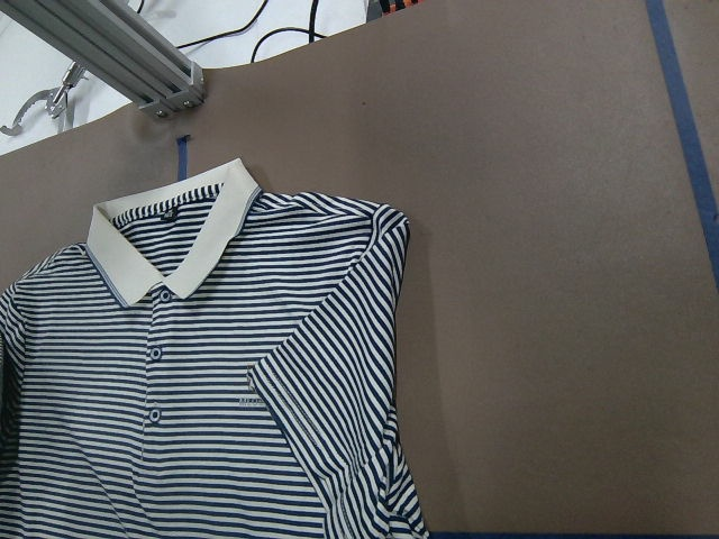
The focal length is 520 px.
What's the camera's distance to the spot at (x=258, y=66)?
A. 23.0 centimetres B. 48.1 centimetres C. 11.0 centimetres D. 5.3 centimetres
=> B.
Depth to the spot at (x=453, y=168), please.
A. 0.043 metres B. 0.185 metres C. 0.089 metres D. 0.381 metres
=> D.
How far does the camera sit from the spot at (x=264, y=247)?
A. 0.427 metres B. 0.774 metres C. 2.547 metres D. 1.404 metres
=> A.
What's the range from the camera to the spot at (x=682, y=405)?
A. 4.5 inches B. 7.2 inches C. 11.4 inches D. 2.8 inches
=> C.
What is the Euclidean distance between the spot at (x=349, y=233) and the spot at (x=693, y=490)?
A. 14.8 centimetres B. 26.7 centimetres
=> B.
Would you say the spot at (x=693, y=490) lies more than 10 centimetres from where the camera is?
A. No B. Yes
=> B.
